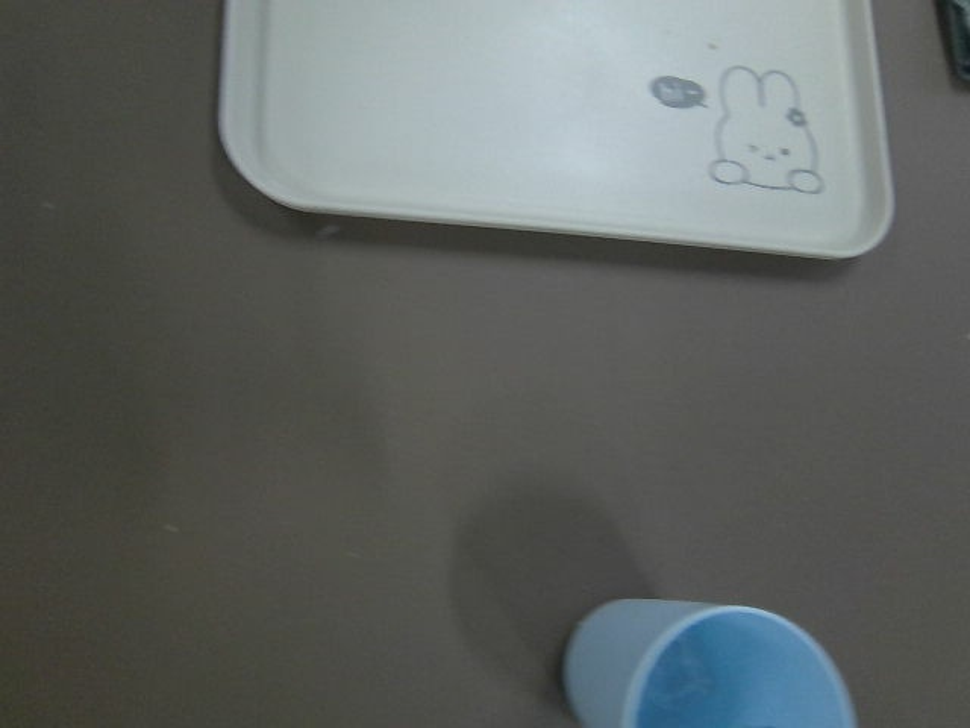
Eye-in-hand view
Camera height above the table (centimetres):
28.9
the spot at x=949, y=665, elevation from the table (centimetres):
0.0
